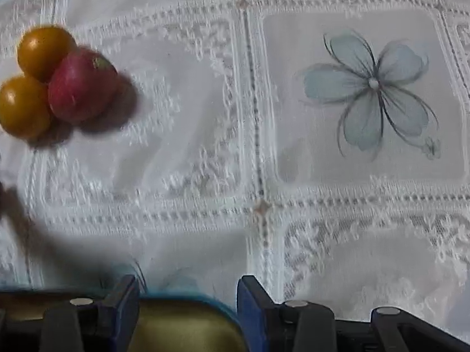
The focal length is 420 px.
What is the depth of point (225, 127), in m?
0.226
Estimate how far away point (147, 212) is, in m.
0.224
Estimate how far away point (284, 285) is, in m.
0.203
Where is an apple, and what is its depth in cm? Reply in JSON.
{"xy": [84, 83], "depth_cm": 21.6}
